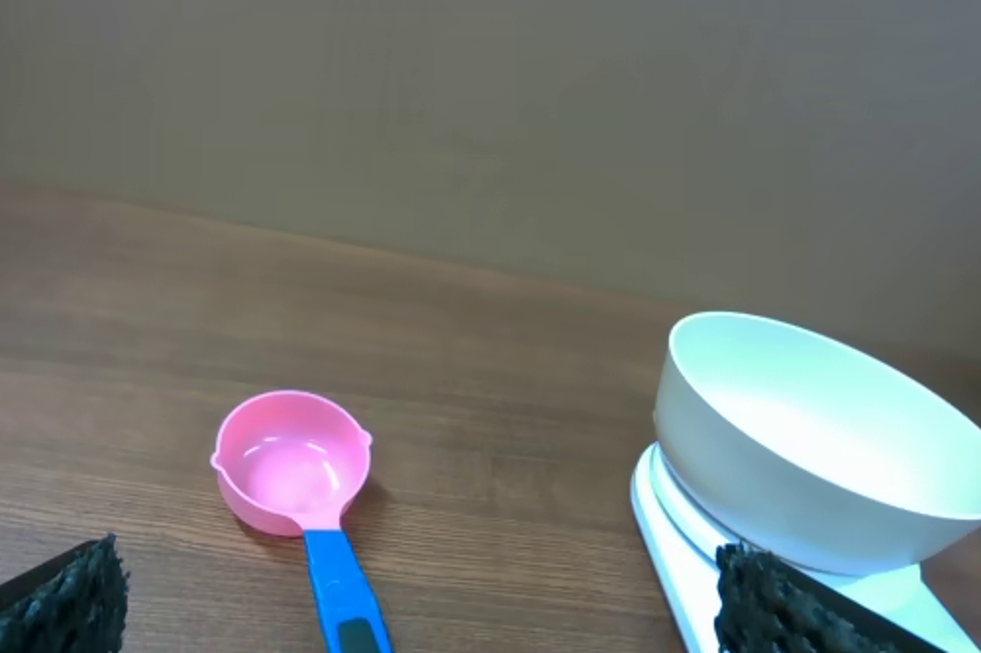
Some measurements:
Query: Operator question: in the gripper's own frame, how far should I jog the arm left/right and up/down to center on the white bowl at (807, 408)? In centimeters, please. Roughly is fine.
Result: right 23 cm / down 13 cm
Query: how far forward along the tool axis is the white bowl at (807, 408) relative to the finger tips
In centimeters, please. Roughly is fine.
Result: ~27 cm
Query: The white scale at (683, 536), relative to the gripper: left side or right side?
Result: right
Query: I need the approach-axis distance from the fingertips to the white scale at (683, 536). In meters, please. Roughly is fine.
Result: ~0.18 m
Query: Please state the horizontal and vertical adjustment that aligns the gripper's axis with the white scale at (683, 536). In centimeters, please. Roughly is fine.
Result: right 13 cm / down 16 cm
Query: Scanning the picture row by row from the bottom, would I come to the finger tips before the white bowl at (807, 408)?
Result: yes
